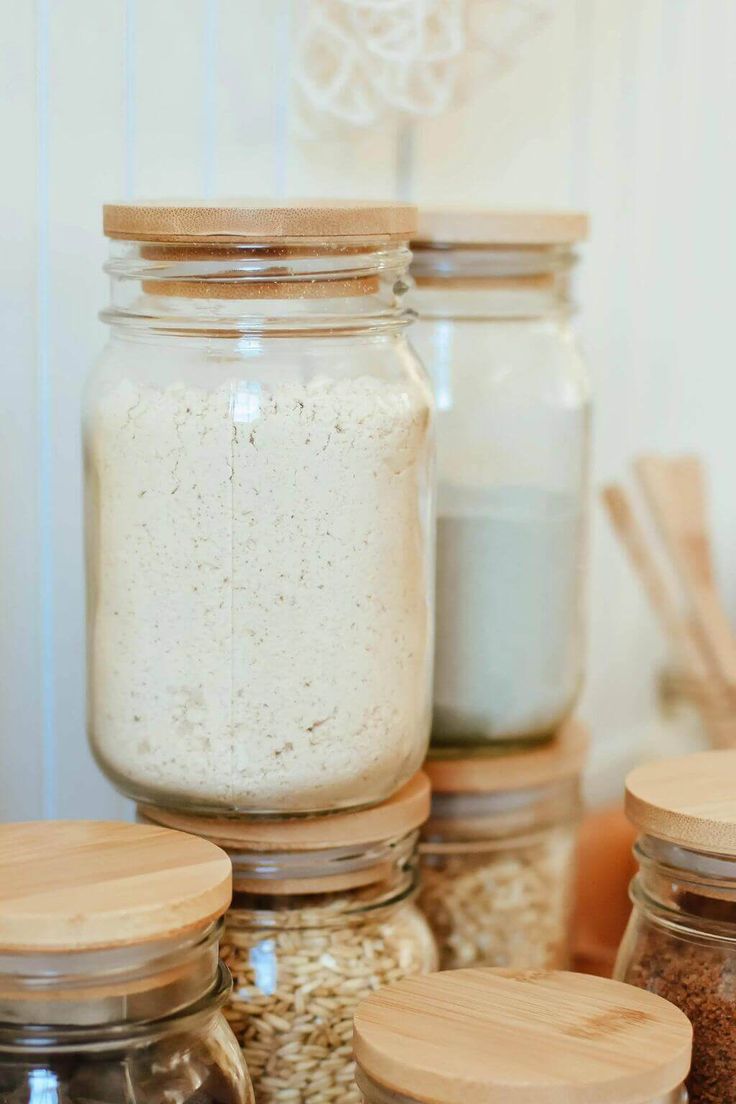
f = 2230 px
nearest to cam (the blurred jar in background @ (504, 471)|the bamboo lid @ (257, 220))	bamboo lid
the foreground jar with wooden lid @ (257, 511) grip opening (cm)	9.6
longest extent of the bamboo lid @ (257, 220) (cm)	8.6
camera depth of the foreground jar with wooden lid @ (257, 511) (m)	0.619
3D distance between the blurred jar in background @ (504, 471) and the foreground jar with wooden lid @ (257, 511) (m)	0.154
